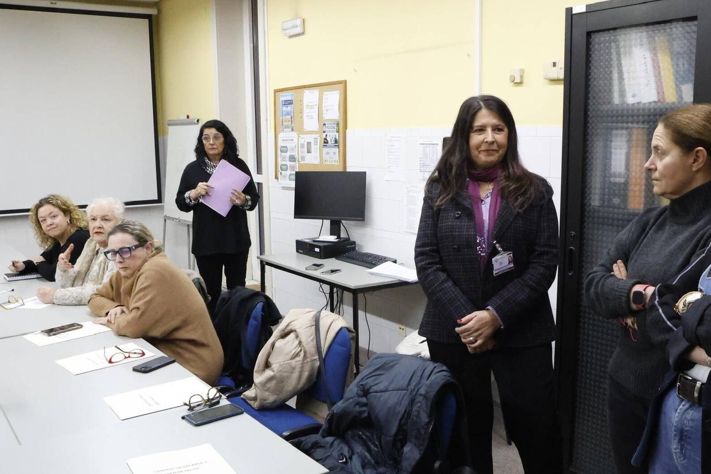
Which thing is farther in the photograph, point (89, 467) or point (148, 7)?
point (148, 7)

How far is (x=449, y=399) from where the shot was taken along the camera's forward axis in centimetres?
194

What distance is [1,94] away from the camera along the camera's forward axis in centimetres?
694

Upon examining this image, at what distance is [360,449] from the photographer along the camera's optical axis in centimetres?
207

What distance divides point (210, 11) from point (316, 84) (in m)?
1.93

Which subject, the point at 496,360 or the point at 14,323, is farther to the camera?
the point at 14,323

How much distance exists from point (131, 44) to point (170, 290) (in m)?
5.47

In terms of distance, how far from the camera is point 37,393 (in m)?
2.25

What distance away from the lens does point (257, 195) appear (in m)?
5.12

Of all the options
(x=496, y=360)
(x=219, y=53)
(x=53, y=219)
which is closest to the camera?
(x=496, y=360)

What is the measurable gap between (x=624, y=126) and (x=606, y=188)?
9.2 inches

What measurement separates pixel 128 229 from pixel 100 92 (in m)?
5.00

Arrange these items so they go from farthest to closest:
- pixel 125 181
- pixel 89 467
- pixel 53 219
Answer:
pixel 125 181, pixel 53 219, pixel 89 467

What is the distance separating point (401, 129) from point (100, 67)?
4.41 m

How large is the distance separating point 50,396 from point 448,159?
59.0 inches

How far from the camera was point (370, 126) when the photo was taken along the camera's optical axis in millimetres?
4566

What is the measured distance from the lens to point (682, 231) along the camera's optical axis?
180 centimetres

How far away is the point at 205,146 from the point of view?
4746 millimetres

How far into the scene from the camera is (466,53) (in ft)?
12.2

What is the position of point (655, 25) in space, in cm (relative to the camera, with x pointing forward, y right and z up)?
(240, 103, 73)

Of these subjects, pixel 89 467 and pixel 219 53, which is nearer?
pixel 89 467

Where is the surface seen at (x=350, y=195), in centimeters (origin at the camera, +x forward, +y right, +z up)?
(460, -3, 27)

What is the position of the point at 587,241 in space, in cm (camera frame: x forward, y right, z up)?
(266, 89, -2)
